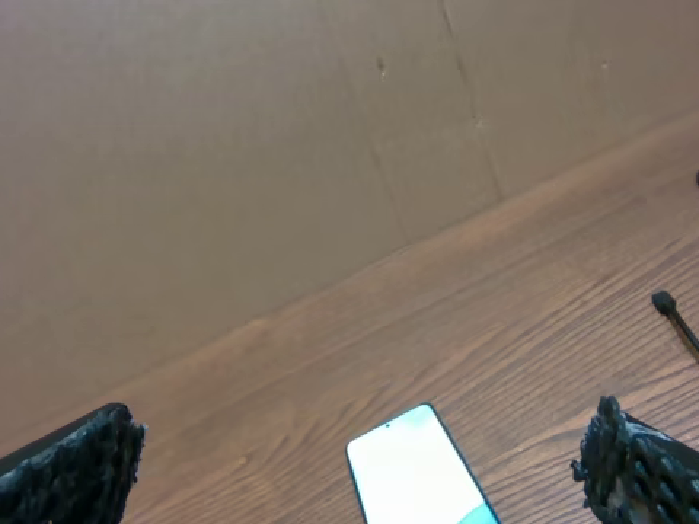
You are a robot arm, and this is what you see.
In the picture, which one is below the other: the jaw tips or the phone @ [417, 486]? The phone @ [417, 486]
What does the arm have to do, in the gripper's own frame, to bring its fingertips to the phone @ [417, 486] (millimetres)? 32 millimetres right / 194 millimetres down / 141 millimetres forward
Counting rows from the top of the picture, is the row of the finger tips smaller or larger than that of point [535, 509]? Smaller
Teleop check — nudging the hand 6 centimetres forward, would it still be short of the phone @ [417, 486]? Yes
